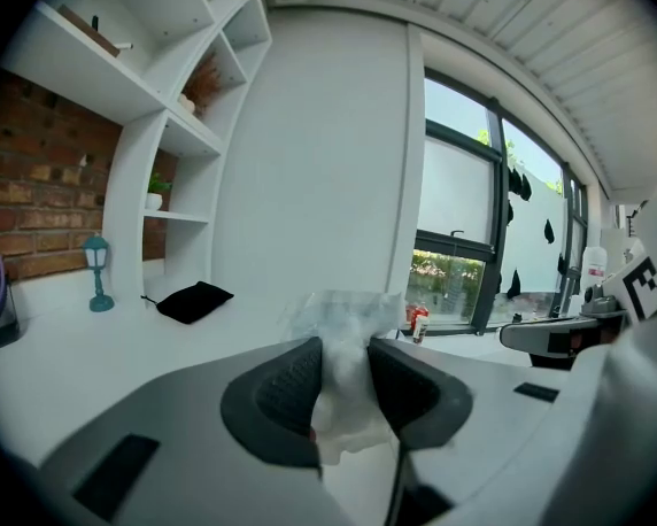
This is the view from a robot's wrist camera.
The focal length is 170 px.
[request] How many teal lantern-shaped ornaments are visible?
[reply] One
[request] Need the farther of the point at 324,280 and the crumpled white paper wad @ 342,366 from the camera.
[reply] The point at 324,280.
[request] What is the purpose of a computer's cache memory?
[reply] Cache memory stores frequently used data so that the processor can access it more quickly.
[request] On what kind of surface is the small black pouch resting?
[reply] A plain white surface
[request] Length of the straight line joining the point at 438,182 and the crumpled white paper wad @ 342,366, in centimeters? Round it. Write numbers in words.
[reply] One hundred thirty centimetres.
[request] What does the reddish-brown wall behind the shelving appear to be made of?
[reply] The wall appears to be made of brick.
